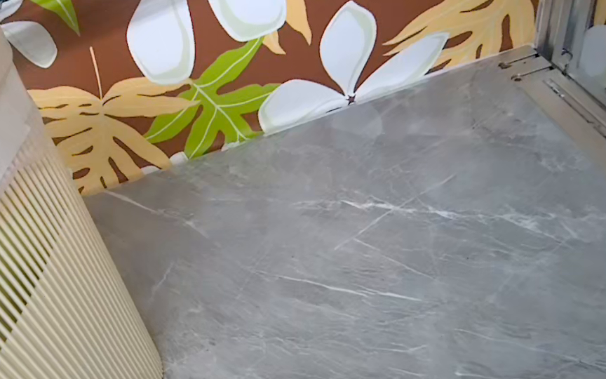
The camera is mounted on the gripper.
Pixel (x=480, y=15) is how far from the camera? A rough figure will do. 662 mm
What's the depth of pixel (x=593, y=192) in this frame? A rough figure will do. 487 mm
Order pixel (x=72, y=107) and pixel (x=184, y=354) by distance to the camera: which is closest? pixel (x=184, y=354)
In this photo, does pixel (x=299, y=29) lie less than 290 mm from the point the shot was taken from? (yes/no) no
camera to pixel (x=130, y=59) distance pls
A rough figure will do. 575 mm
